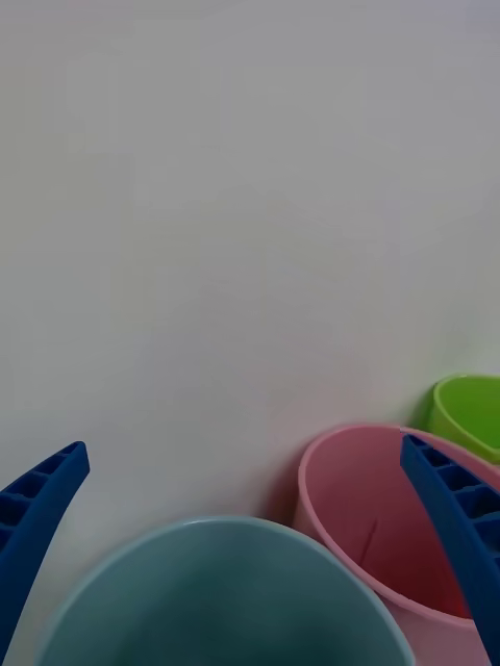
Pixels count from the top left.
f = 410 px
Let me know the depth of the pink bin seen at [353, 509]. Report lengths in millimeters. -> 347 mm
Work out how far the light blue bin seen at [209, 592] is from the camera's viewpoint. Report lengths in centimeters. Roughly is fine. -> 25 cm
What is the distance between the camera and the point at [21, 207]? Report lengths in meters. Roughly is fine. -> 0.15 m
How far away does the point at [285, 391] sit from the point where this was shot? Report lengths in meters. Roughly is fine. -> 0.27 m
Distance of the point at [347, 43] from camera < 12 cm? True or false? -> false
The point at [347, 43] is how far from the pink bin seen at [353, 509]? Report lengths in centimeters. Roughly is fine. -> 33 cm
